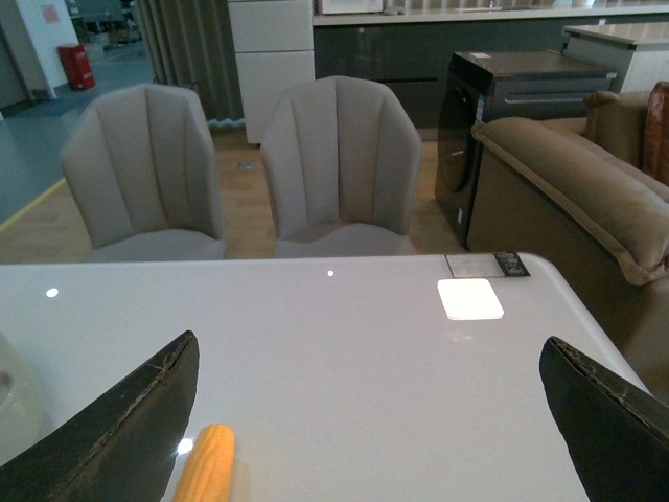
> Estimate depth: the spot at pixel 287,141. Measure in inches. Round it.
46
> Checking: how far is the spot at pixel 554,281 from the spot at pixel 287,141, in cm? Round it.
77
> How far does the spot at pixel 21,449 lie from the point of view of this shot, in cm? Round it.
42
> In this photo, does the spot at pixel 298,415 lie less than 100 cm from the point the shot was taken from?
yes
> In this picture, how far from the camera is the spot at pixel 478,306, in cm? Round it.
66
